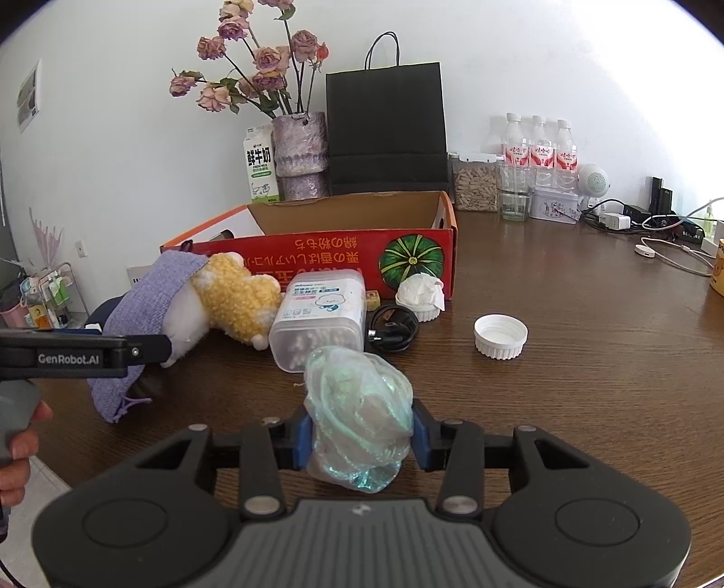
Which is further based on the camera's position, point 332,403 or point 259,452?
point 332,403

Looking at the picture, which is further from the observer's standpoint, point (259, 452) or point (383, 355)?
point (383, 355)

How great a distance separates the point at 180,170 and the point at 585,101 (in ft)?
3.85

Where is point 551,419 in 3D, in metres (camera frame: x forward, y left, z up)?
(0.178, -0.116, -0.057)

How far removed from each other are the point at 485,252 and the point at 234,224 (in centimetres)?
38.0

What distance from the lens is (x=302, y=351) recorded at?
0.757 feet

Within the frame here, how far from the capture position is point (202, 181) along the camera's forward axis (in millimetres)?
889

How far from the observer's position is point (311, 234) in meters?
0.30

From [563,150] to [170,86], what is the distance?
3.027 feet

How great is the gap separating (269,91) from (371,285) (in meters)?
0.64

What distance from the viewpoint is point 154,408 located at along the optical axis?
0.703ft

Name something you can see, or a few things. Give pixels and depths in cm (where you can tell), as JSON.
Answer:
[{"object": "crumpled iridescent plastic bag", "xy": [357, 409], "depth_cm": 11.9}, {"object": "black coiled cable", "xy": [391, 327]}, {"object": "white cap", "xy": [500, 337], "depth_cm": 23.5}, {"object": "wooden table", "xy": [565, 385], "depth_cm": 20.2}, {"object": "yellow-and-white plush toy", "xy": [226, 300], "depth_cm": 25.5}]

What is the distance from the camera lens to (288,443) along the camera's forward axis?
93mm

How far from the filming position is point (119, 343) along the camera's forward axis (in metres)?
0.13

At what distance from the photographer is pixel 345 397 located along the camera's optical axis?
12.1cm

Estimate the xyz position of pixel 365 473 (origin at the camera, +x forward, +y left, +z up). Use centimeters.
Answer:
(12.1, -0.1, -5.6)

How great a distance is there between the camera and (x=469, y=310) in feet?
0.98

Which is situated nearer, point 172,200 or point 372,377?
point 372,377
